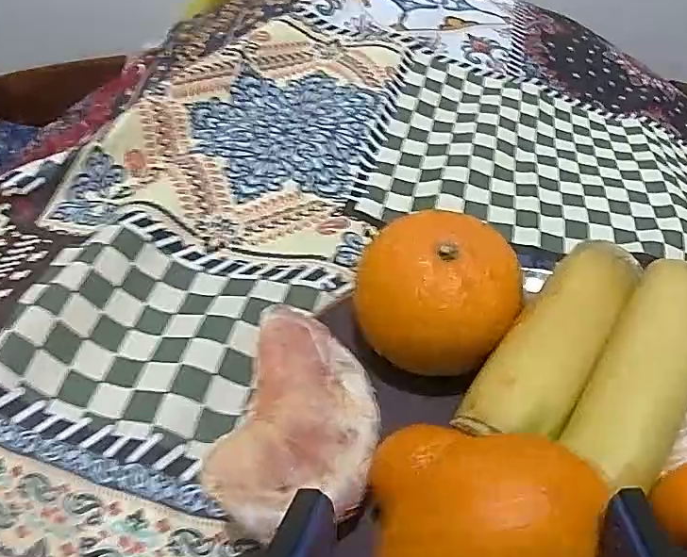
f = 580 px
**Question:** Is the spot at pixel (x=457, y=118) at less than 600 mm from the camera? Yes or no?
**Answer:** Yes

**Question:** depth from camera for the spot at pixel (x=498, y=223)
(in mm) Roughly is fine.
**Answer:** Around 311 mm

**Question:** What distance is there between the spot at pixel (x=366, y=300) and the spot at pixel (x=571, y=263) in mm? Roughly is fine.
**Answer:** Around 81 mm

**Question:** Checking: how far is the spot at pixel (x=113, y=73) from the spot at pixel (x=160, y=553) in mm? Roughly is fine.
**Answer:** Around 705 mm

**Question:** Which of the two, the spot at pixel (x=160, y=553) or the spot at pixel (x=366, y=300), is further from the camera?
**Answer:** The spot at pixel (x=366, y=300)

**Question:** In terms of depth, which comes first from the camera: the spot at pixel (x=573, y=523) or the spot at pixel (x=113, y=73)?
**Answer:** The spot at pixel (x=573, y=523)

